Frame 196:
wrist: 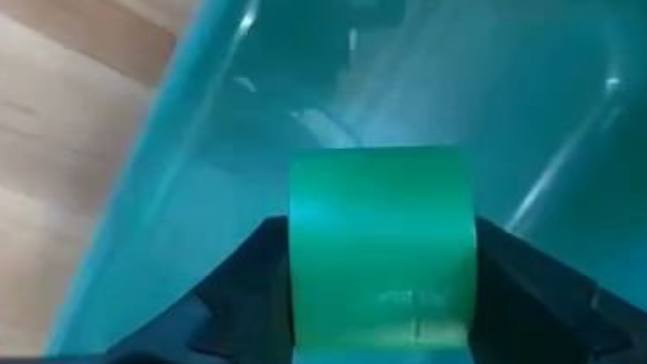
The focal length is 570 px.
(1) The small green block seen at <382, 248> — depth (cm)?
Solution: Somewhere near 9.0 cm.
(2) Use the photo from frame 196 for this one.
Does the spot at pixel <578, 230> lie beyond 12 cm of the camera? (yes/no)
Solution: Yes.
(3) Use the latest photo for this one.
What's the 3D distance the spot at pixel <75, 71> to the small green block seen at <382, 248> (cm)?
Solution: About 9.3 cm, straight-line.
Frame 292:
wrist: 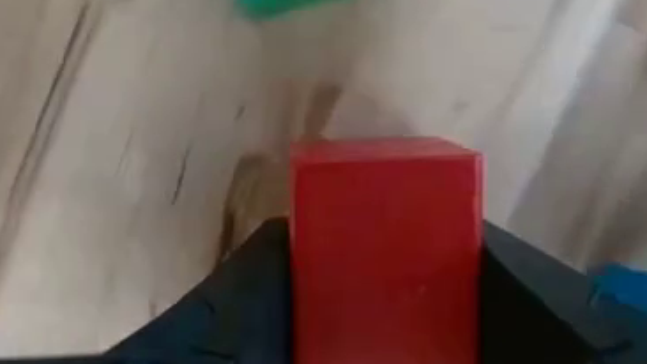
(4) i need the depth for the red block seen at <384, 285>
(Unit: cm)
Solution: It's about 8.8 cm away.
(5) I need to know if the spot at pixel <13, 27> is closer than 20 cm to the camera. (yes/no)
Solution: Yes.
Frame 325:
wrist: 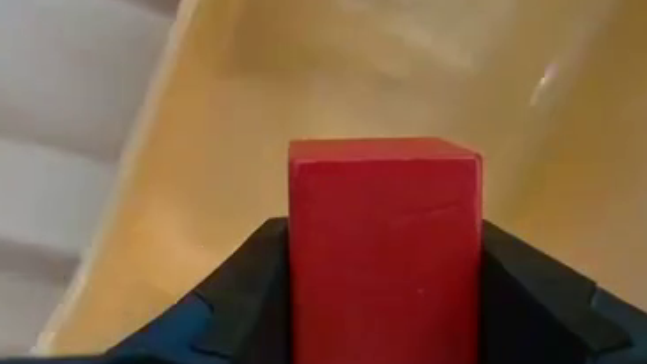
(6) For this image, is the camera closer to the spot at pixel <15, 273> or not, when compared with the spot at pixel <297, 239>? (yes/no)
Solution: No.
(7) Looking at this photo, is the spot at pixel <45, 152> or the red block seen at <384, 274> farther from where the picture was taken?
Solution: The spot at pixel <45, 152> sits farther back.
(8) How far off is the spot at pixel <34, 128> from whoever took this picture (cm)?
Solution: 17.7 cm or so.
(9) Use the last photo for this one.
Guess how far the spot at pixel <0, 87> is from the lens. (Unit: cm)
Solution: Looks like 17.0 cm.
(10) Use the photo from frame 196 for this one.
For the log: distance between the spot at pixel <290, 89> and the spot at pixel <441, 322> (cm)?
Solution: roughly 7.9 cm
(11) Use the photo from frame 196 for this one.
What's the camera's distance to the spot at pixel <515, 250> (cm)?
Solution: Close to 9.0 cm.
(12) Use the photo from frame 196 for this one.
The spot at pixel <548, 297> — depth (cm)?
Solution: Depth: 7.3 cm.
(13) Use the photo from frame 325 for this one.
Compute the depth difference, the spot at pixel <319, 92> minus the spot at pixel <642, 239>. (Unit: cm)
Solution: Roughly 3.1 cm farther from the camera.
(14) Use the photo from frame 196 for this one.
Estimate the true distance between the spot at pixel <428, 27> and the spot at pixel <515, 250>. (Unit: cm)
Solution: approx 7.7 cm
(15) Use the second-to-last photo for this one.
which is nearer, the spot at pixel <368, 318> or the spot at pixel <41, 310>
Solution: The spot at pixel <368, 318>, I think.
